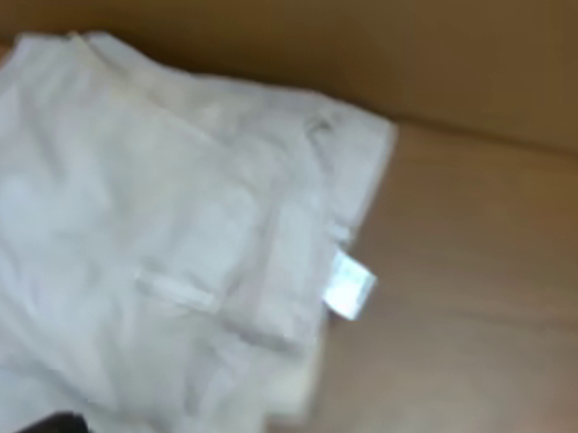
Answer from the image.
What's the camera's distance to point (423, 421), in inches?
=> It's roughly 19.6 inches from the lens.
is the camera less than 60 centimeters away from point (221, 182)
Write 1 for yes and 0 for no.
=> 1
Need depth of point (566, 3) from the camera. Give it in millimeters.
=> About 412 millimeters.
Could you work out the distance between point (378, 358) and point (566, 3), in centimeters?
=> 29.5 centimeters or so.
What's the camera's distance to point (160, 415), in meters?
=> Around 0.413 meters.
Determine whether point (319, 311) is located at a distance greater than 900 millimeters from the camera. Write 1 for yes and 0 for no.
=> 0
